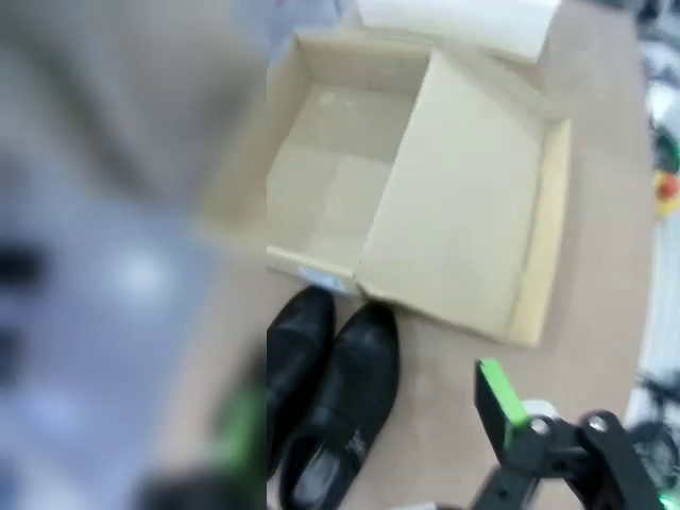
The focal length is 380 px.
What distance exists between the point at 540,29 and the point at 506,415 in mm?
627

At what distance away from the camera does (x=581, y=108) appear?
1.641 ft

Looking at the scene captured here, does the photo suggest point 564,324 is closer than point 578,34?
Yes

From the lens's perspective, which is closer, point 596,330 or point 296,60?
point 596,330

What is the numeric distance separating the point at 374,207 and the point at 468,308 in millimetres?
187

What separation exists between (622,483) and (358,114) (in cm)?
57.8

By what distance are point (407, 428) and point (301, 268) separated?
0.23 metres

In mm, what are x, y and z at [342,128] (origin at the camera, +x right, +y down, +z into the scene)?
(-7, -223, 552)

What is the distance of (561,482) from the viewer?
0.37 meters

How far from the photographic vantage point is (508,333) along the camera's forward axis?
430 millimetres

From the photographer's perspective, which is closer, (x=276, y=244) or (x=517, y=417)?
(x=517, y=417)

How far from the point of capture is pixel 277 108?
0.51 metres

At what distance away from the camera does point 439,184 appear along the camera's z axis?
407mm

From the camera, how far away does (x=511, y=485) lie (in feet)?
0.23

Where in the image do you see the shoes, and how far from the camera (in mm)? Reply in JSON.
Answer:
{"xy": [341, 388], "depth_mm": 397}

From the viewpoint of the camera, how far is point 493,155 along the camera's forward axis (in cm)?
44.9

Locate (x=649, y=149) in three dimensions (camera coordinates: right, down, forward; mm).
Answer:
(490, -205, 460)

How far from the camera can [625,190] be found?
0.45m

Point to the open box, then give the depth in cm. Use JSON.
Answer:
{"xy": [457, 211], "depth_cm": 41.4}
